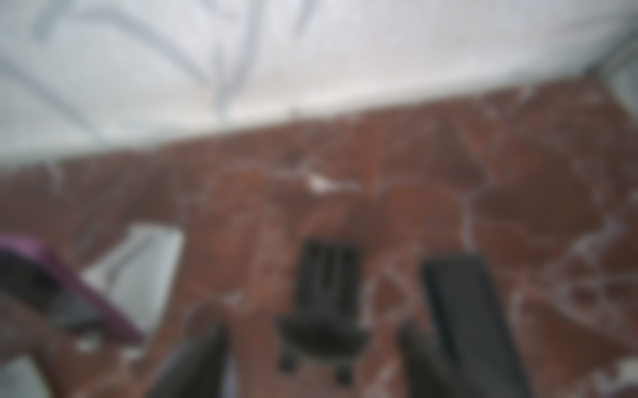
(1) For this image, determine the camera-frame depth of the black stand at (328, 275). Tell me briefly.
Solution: Depth: 8.1 inches.
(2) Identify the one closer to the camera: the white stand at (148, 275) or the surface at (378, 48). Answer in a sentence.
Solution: It's the white stand at (148, 275).
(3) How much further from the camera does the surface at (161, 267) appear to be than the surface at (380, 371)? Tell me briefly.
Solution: Just about 1.6 inches.
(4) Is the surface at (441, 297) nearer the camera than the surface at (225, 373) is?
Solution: no
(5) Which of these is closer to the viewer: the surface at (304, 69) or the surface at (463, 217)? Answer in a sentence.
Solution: The surface at (463, 217) is nearer the lens.
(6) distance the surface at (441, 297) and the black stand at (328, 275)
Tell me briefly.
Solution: Somewhere around 4.9 inches.
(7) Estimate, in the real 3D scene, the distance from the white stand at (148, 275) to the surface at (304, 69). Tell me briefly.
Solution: Roughly 12.3 inches.
